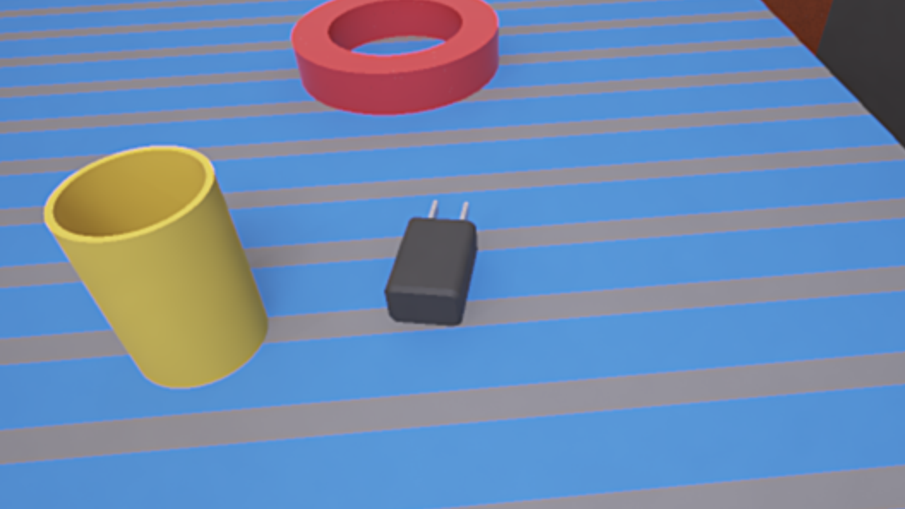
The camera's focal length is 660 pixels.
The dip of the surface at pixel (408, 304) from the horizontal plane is 90°.
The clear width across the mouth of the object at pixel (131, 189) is 4.2 cm.
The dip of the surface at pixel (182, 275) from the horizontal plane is 90°.
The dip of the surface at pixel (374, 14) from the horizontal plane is 90°.
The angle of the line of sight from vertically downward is 48°.
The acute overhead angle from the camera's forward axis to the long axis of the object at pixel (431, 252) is 14°.
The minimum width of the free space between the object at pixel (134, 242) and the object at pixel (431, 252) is 4.3 cm.
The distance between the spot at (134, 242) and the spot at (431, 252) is 9.5 cm.
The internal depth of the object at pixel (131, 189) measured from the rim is 5.7 cm.
